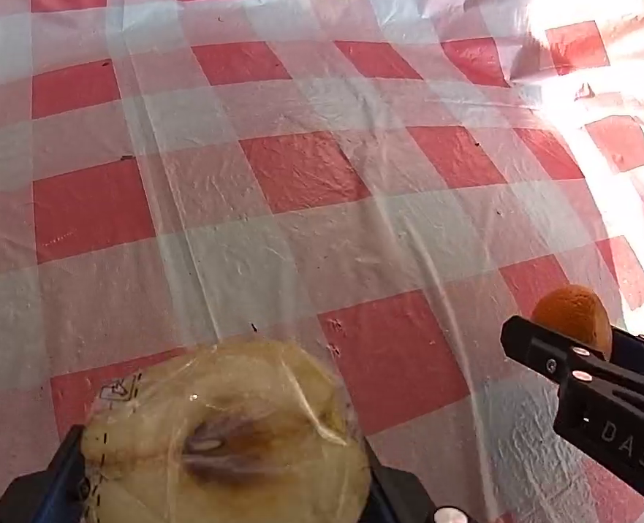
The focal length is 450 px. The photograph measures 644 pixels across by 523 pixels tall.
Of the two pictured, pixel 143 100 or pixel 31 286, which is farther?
pixel 143 100

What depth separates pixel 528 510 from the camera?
168 mm

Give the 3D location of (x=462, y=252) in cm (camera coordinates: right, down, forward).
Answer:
(7.7, -0.6, 23.8)

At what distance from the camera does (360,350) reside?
189 mm

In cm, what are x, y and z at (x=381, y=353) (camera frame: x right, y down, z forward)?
(2.6, 3.9, 19.1)

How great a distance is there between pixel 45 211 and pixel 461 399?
0.703ft

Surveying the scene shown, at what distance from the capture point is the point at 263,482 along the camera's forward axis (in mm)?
81

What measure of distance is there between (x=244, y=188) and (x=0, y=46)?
0.701 ft

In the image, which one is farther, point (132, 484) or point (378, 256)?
point (378, 256)

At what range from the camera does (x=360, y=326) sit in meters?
0.195

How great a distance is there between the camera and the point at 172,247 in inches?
7.63

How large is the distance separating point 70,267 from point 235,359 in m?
0.122

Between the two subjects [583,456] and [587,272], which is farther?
[587,272]

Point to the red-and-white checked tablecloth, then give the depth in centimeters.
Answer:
(292,169), 23.9 centimeters

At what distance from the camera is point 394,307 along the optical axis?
206 millimetres

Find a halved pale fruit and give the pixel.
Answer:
(229,472)

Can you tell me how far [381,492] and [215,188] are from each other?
0.173 meters

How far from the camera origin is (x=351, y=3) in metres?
0.357

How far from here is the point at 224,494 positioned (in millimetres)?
79
